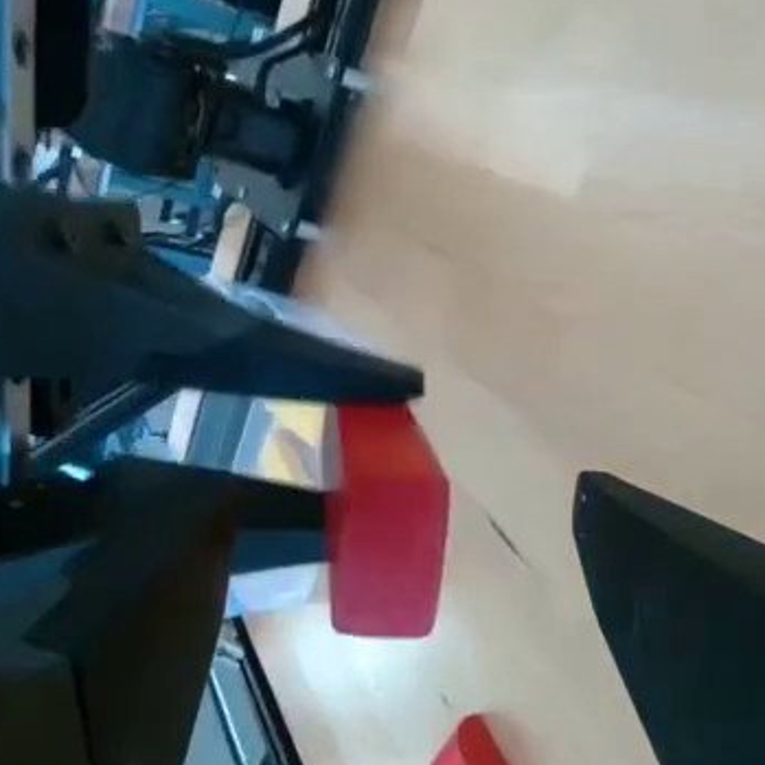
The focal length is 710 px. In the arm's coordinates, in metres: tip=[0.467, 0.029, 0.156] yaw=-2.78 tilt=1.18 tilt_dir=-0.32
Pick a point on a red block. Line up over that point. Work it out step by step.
Red block: pixel (389, 505)
Going straight down, the gripper lands at: (418, 496)
Gap right in the picture: about 0.001 m
Gap up in the picture: about -0.001 m
Picture right, in the arm's axes = (cos(yaw), sin(yaw)) = (cos(-2.78), sin(-2.78)) = (-0.935, -0.354)
Picture up, in the arm's axes = (-sin(yaw), cos(yaw)) = (0.354, -0.935)
Move = gap right * picture right + gap up * picture up = 0.001 * (-0.935, -0.354) + (-0.001) * (0.354, -0.935) = (-0.001, 0.001) m
Target = tip + move = (0.467, 0.029) + (-0.001, 0.001) = (0.466, 0.030) m
Length of the move = sqrt((-0.001)^2 + 0.001^2) = 0.001 m
Already lined up (within 0.02 m)? 0.001 < 0.02, so yes
